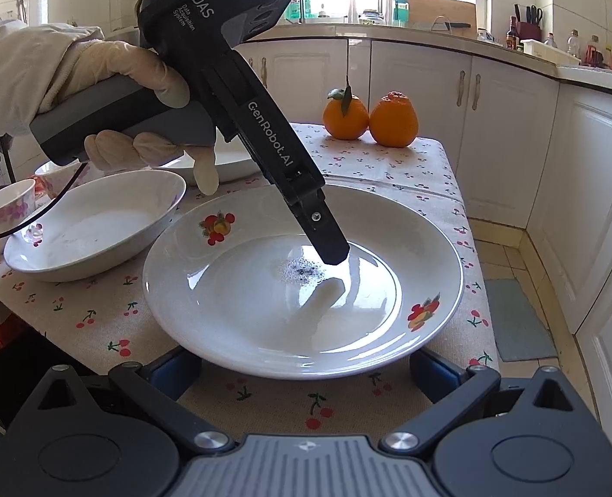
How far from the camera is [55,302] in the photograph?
0.585 feet

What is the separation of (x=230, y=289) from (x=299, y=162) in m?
0.090

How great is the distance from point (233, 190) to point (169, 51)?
0.206 m

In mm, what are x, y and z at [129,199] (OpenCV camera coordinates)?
(-181, -53, 296)

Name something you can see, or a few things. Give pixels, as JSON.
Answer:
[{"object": "small floral bowl", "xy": [4, 213]}]

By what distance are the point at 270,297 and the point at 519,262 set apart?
1334mm

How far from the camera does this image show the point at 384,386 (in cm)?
13.8

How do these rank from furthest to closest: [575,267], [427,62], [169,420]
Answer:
1. [427,62]
2. [575,267]
3. [169,420]

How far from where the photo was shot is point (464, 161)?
114.7cm

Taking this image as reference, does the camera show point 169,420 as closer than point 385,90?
Yes

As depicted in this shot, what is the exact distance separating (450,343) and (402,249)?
73 millimetres

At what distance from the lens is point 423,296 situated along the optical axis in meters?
0.171

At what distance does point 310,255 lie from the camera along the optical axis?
0.718 ft

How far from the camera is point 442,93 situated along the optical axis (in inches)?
40.92

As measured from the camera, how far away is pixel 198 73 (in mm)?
131

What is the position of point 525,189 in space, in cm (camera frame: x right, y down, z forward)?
(90.4, -26.1, 110.3)

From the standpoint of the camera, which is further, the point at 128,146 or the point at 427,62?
the point at 427,62

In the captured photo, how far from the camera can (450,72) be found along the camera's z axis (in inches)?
38.65
